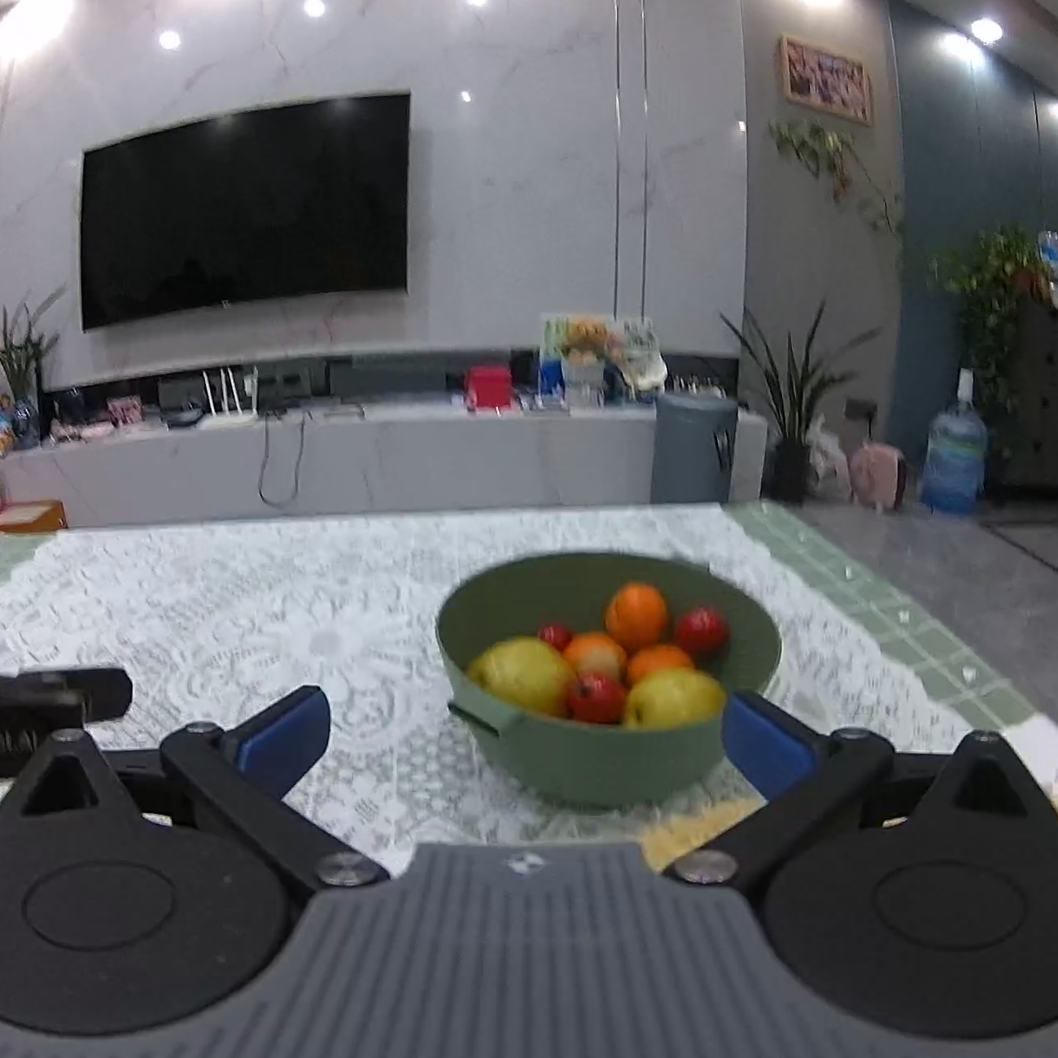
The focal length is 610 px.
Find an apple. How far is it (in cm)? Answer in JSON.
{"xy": [598, 699], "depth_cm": 31.7}
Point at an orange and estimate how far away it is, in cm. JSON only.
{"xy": [639, 611], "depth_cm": 39.2}
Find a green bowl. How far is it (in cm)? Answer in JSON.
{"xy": [570, 762], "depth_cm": 26.8}
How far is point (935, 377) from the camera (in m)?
2.170
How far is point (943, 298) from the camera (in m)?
2.029
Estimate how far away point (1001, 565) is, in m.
1.593
